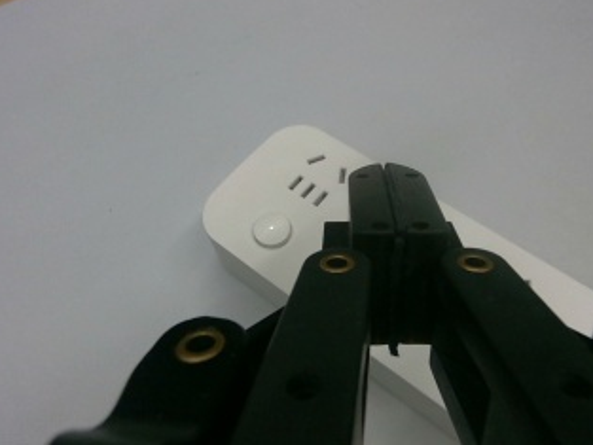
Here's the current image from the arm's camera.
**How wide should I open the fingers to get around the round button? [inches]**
0.6

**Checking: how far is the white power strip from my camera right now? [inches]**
6.6

